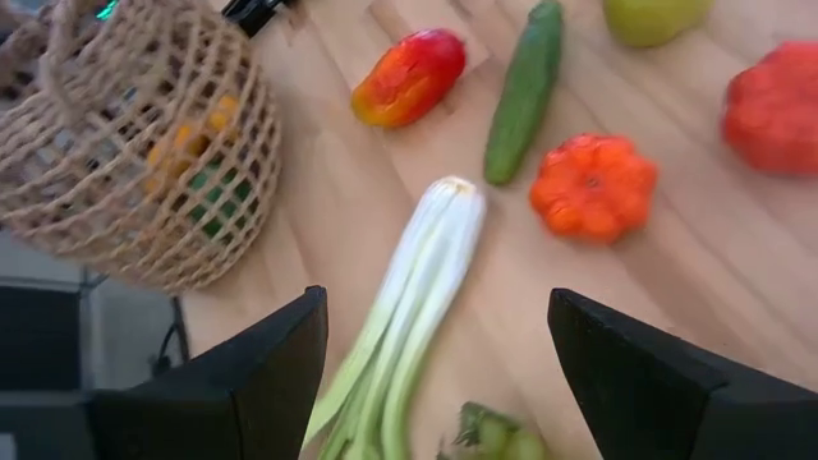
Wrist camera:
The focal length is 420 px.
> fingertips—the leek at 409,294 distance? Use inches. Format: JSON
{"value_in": 8.7}
